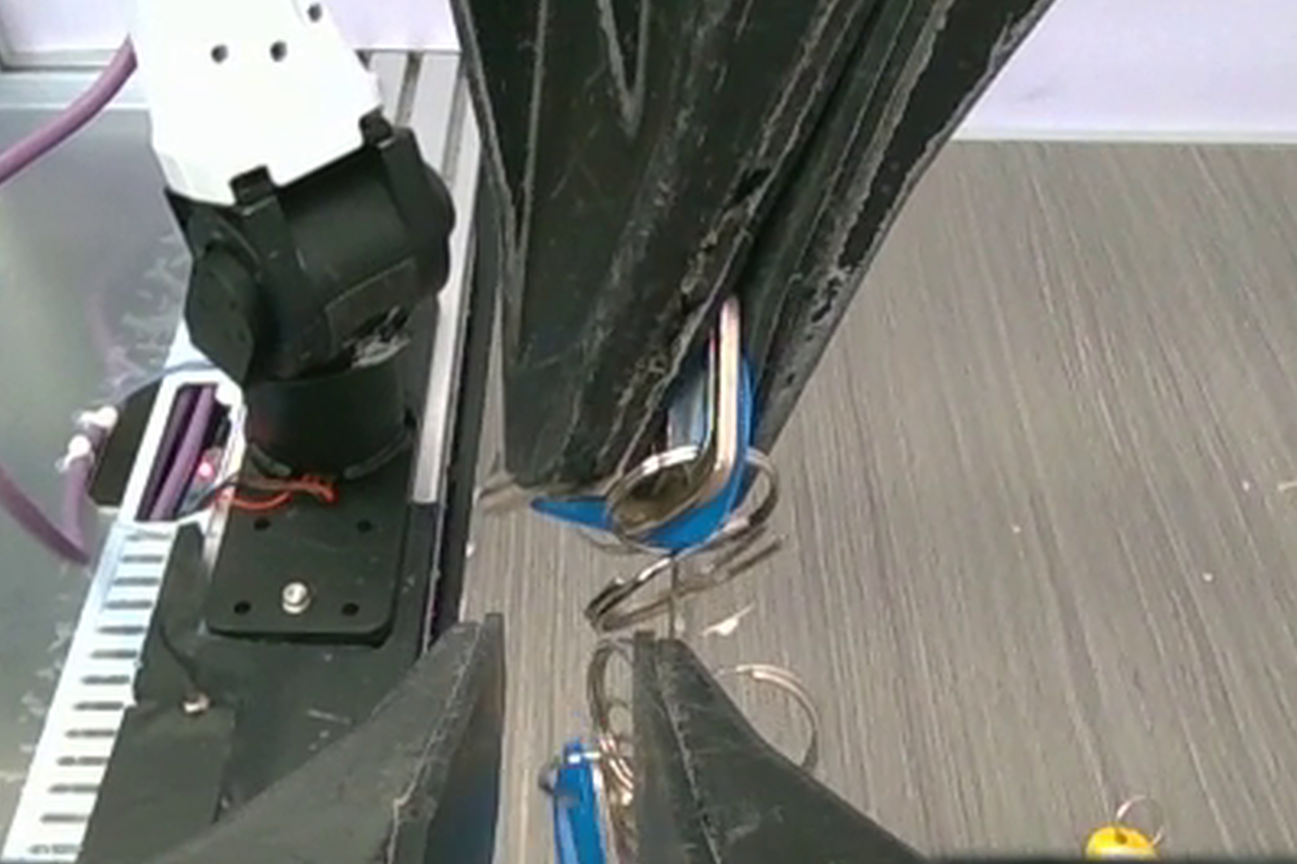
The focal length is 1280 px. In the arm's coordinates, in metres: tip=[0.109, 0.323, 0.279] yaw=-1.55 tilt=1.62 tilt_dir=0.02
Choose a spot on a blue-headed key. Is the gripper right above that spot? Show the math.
Blue-headed key: pixel (731, 432)
Where the gripper would land: (561, 661)
Error right in the image ≈ 0.016 m
Error up in the image ≈ -0.003 m
Image right, in the arm's axes = (cos(yaw), sin(yaw)) = (cos(-1.55), sin(-1.55)) = (0.021, -1.000)
Image up, in the arm's axes = (-sin(yaw), cos(yaw)) = (1.000, 0.021)
Move = error right × image right + error up × image up = 0.016 × (0.021, -1.000) + (-0.003) × (1.000, 0.021) = (-0.003, -0.016) m
New position = tip + move = (0.109, 0.323) + (-0.003, -0.016) = (0.106, 0.307) m
Length of the move = √((-0.003)² + (-0.016)²) = 0.016 m
Lined up (within 0.02 m)? 0.016 < 0.02, so yes
